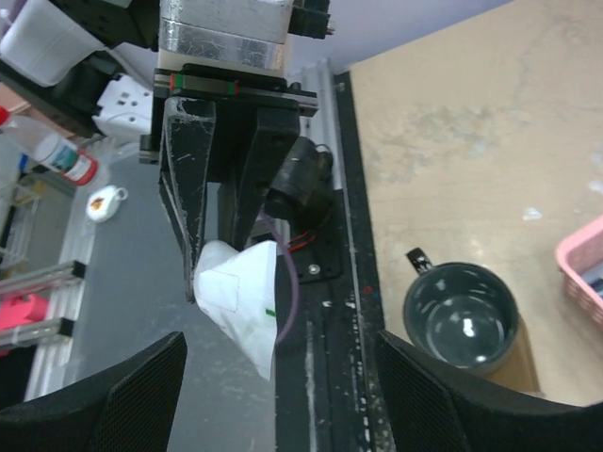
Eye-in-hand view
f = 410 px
the dark glazed mug horizontal offset from tool tip - 180 mm right.
fingertips to the dark glazed mug along approach axis - 164 mm.
